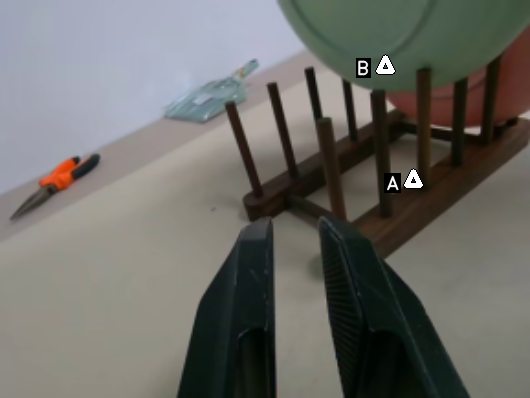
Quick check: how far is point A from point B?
approx. 97 mm
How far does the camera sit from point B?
approx. 201 mm
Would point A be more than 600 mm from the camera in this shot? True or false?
false
